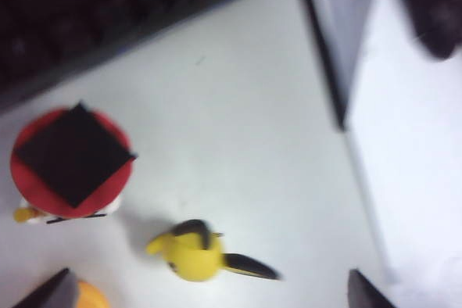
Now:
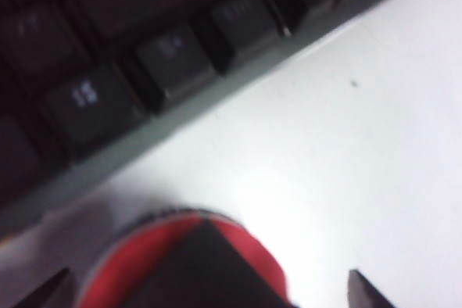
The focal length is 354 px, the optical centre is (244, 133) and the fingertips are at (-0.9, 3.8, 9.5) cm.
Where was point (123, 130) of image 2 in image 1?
[40, 67]
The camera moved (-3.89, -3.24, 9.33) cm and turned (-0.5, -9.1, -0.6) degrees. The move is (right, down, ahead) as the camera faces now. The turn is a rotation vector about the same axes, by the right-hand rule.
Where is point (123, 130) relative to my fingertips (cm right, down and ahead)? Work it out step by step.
In image 1: (40, 67)
Lens distortion: small
With the camera's turn undone = (40, 67) rotated by (0.5, 9.1, 0.6) degrees = (110, 67)
Disparity in y = 67 − 130 = -63 px
Pixels from centre = 67 − 133 = -66 px
Depth = (focal length × move down − pixels from centre × move ahead) ÷ disparity = (354 × (-3.24) − (-66) × 9.33) ÷ (-63) = (-1146.96 − (-615.78)) ÷ (-63) = -531.18 ÷ (-63) = 8.4 cm
Right of the camera = (x − centre x) × depth ÷ focal length = (123 − 244) × 8.4 ÷ 354 = -2.9 cm
Down from the camera = (y − centre y) × depth ÷ focal length = (130 − 133) × 8.4 ÷ 354 = -0.1 cm
Offset = (right, down, depth) − fingertips = (-2.9, -0.1, 8.4) − (-0.9, 3.8, 9.5) = (-2.0, -3.9, -1.1) cm
Would the fingertips close on that exact spot? no
